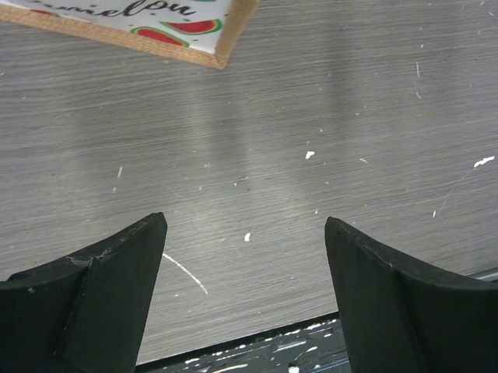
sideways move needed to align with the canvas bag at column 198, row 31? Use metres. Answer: left by 0.036 metres
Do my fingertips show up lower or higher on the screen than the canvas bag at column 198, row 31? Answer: lower
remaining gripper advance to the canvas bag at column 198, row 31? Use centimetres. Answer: 14.7 centimetres
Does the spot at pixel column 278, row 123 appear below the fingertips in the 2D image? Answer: no
